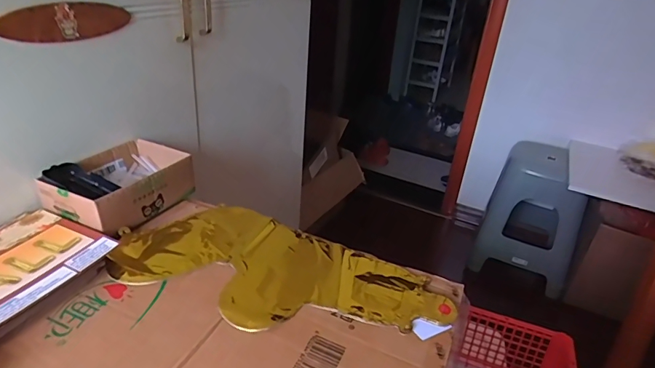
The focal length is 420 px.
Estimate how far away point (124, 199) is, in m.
0.63
